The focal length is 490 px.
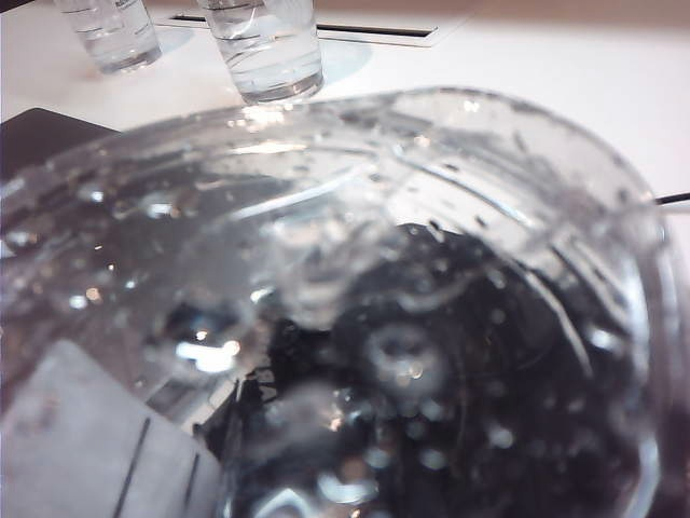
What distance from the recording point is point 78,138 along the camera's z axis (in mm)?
329

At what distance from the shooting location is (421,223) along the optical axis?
31.8 cm

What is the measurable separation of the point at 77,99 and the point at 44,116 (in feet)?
0.305

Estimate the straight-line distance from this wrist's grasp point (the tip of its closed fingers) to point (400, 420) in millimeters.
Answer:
129

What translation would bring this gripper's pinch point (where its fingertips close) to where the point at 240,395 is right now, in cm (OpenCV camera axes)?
(-4.4, 3.0, 14.2)

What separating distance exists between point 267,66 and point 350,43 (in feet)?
0.401

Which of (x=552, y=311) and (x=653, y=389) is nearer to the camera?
(x=653, y=389)

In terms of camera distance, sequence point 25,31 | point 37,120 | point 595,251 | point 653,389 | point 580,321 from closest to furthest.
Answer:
point 653,389, point 580,321, point 595,251, point 37,120, point 25,31

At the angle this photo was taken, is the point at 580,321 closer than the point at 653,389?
No

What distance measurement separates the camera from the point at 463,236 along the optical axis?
0.993 ft

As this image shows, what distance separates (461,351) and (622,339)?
0.240ft

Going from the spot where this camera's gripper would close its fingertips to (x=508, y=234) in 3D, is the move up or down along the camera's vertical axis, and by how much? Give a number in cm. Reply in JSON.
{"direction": "up", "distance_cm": 5.1}

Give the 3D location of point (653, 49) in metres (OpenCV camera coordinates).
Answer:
(0.191, -0.131, 0.310)

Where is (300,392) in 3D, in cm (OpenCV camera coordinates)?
(-2.4, 6.4, 23.4)

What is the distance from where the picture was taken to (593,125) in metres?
0.259

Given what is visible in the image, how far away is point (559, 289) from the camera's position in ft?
0.847

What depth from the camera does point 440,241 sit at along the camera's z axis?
30.3 cm

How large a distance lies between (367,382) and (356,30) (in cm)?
34.2

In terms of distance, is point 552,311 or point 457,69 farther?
point 457,69

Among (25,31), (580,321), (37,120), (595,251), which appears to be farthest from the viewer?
(25,31)

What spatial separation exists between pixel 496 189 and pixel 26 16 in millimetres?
909

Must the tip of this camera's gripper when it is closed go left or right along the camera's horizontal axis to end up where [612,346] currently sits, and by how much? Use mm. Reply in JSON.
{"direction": "right", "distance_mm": 129}

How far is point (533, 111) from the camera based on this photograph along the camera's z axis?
28.3 cm

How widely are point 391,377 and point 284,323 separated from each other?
7.0 centimetres

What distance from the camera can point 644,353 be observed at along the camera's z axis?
0.725 feet

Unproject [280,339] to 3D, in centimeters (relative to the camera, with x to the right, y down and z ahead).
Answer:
(-3.8, 4.4, 26.2)

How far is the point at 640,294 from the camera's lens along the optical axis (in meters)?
0.246
